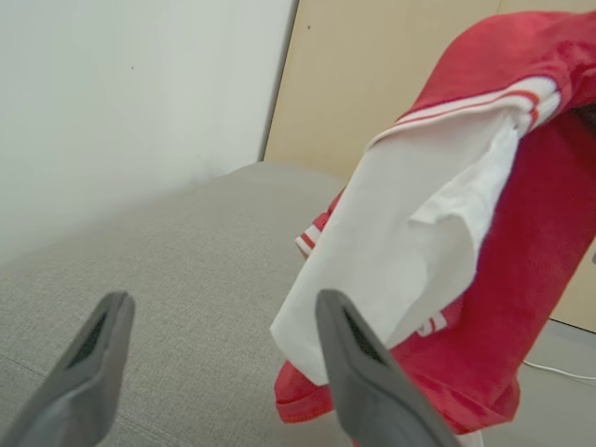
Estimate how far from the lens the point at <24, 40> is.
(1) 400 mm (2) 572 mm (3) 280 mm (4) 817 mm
(2)
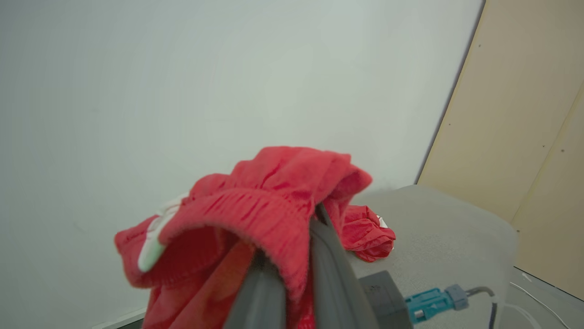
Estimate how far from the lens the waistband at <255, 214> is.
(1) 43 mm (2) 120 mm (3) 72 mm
(3)
